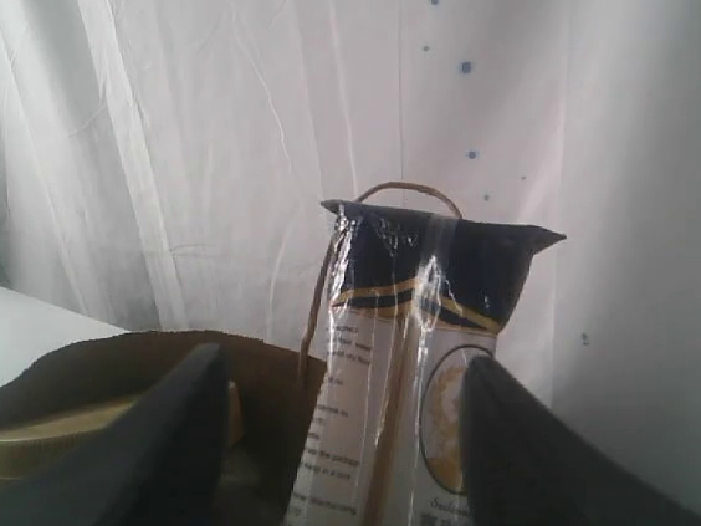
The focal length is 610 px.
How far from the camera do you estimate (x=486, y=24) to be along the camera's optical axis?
482 mm

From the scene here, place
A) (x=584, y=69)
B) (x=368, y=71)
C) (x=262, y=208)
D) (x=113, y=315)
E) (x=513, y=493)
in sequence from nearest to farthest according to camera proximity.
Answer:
(x=513, y=493), (x=584, y=69), (x=368, y=71), (x=262, y=208), (x=113, y=315)

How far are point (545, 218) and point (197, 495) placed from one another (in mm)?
467

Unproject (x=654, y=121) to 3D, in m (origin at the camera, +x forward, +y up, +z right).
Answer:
(0.437, 0.101, 0.216)

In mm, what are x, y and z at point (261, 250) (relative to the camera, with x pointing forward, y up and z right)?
(743, 15, -108)

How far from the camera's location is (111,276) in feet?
3.09

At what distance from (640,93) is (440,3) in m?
0.17

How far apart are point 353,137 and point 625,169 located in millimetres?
251

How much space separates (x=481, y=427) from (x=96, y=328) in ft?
2.60

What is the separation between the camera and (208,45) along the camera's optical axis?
648 millimetres

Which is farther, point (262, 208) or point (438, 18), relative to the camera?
point (262, 208)

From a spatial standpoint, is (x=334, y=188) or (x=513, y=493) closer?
(x=513, y=493)

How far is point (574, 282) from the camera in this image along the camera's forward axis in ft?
1.72

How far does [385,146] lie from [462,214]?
9.8 cm

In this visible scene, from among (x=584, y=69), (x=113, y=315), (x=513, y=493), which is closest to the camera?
(x=513, y=493)

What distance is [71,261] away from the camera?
0.98 meters

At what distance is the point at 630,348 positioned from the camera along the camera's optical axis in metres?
0.52

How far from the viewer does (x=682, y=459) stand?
54.3cm

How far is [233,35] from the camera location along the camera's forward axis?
0.62 meters

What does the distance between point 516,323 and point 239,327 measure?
402 millimetres

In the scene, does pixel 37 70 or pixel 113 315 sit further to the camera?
pixel 113 315

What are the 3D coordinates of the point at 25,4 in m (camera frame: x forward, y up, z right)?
(0.774, 0.331, -0.416)

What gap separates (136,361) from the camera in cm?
26.8
